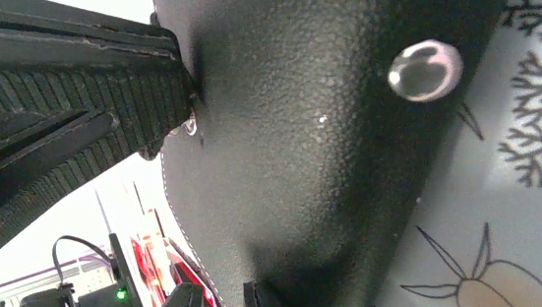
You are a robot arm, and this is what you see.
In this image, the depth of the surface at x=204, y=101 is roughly 8.9 cm.
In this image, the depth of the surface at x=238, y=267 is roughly 10.1 cm.
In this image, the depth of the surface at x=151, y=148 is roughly 11.1 cm.
